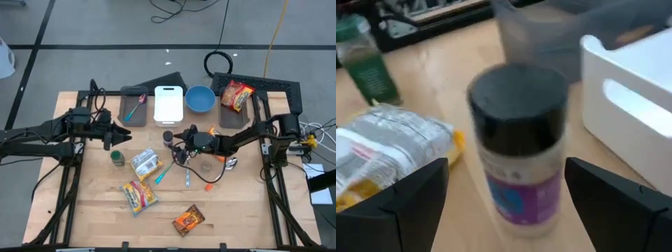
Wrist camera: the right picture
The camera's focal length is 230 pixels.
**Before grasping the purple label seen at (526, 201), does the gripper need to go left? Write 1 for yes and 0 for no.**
0

